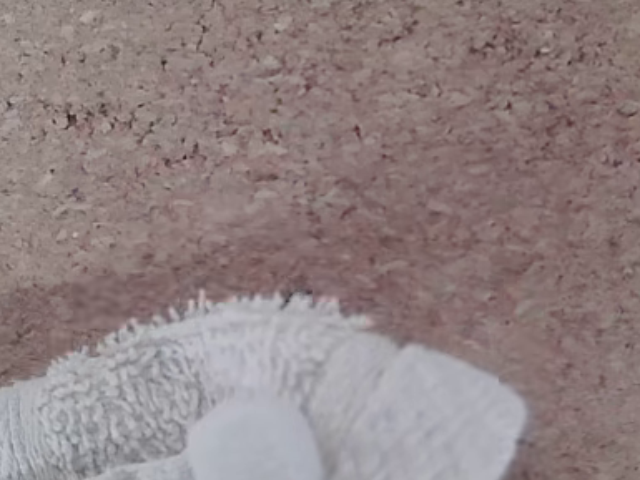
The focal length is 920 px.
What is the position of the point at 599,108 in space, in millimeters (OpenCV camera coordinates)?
(32, -16, 102)

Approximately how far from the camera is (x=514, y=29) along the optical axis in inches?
4.07

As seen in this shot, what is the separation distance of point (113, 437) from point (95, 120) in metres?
0.039

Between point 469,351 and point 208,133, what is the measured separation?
0.040m

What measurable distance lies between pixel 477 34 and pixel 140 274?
0.162 ft

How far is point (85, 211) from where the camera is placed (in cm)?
11.0

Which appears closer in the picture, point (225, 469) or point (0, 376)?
point (225, 469)

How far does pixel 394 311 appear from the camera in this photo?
0.105 m

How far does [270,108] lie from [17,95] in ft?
0.111

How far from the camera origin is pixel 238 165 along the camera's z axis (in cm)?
10.7

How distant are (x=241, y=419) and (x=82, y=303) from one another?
30 mm

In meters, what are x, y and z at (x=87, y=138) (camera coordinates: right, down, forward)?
(-0.029, -0.013, 0.110)

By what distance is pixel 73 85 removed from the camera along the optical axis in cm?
11.0

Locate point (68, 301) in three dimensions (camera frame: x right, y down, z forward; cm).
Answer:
(-3.1, 0.7, 11.0)

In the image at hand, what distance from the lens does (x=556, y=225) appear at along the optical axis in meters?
0.103

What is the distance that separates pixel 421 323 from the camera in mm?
105

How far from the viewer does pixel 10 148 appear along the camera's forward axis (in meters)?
0.112

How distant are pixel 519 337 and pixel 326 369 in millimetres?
23

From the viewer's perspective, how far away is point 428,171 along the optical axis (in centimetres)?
10.5
